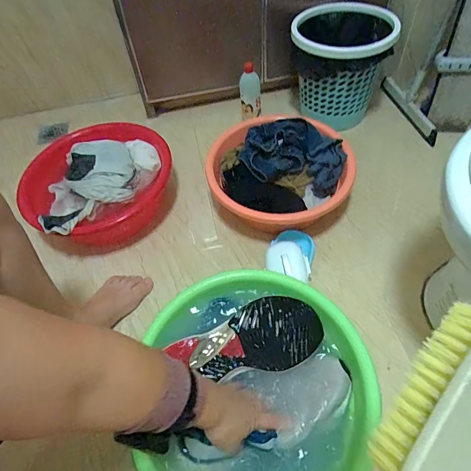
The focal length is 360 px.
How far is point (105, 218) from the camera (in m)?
0.853
